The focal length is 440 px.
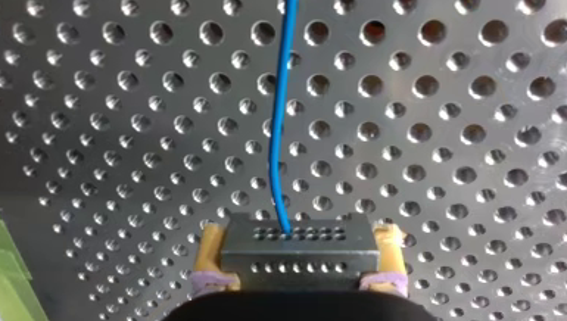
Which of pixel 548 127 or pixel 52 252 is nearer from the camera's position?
pixel 548 127

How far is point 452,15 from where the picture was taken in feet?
0.493

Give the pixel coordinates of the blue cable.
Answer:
(279,136)

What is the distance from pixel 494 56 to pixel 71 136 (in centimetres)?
18.4

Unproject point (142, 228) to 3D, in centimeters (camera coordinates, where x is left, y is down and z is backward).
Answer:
(7.6, 3.7, -24.0)

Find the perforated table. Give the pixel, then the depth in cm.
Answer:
(458, 136), 17.4 cm

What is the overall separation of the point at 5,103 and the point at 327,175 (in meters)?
0.151

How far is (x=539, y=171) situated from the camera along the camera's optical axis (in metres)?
0.177

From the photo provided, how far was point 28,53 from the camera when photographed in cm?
19.0

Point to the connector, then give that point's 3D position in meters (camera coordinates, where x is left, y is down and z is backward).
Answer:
[298, 243], at (-0.004, 0.021, -0.113)

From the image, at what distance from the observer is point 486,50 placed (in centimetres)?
15.5

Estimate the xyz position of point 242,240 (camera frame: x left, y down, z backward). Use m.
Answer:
(0.011, 0.021, -0.116)

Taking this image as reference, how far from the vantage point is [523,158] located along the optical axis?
6.87 inches

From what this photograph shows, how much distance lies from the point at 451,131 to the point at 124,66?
0.134 metres

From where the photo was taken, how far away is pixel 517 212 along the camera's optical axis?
0.189 m

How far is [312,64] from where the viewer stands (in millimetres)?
169

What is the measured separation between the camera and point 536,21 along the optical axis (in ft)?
0.480

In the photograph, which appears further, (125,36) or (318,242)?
(125,36)

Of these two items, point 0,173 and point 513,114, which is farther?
point 0,173

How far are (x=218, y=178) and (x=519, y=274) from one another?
0.497ft
